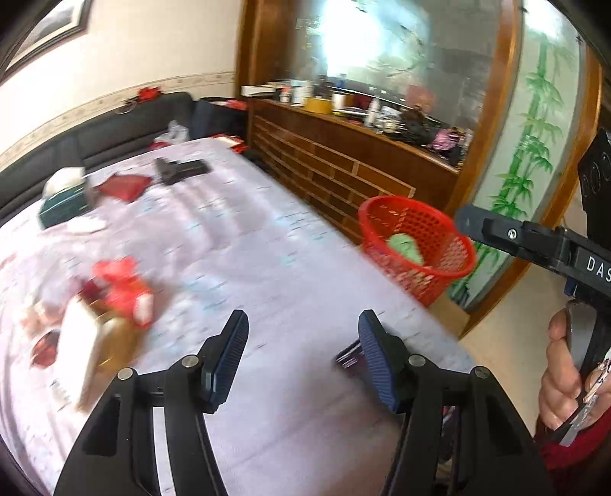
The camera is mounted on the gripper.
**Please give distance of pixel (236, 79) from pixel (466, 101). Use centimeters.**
135.3 cm

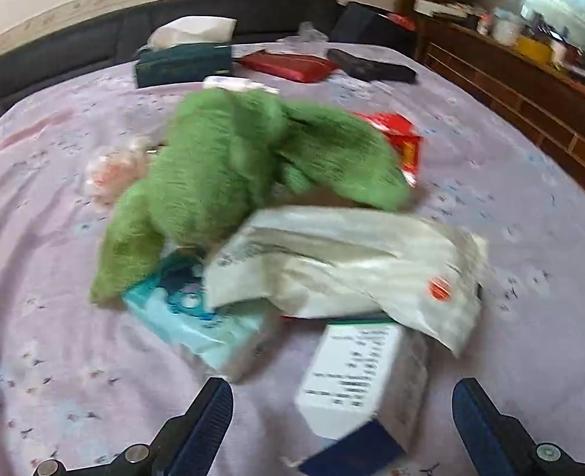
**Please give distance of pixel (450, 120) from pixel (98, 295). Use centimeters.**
41.9 cm

